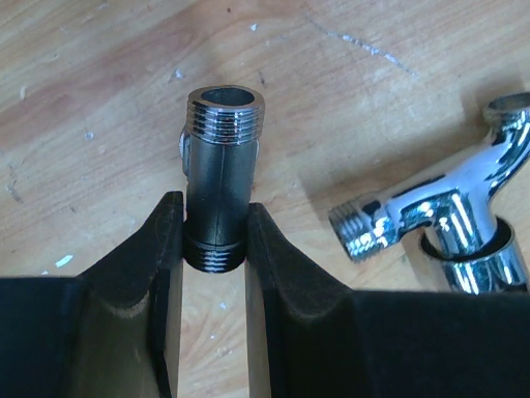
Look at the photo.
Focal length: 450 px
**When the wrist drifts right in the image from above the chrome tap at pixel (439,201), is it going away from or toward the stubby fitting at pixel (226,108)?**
away from

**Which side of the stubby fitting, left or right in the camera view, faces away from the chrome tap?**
left

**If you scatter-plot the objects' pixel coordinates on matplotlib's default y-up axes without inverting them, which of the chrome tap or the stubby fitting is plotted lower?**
the stubby fitting

